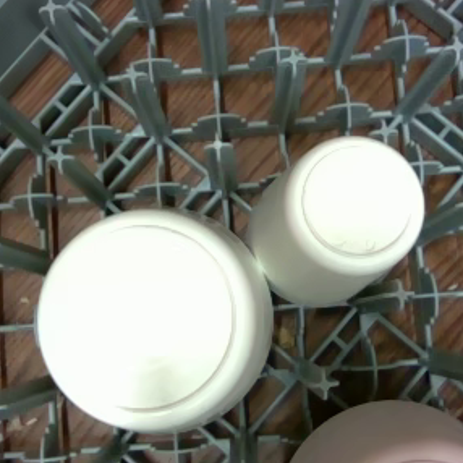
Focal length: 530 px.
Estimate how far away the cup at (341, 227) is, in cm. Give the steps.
Physical span ~ 5.9 cm
Edge pixels: (290, 168), (383, 276)
Span in pixels = sqrt((383 - 290)**2 + (276 - 168)**2) = 143 px
Depth = focal length * physical span / span in pixels = 530 * 5.9 / 143 = 21.9 cm
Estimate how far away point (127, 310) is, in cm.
23.2
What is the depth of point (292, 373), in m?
0.305
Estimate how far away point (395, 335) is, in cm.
31.3
